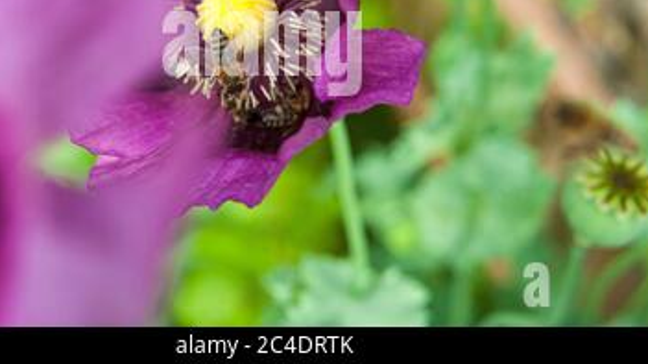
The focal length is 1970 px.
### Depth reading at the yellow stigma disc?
16.1 in

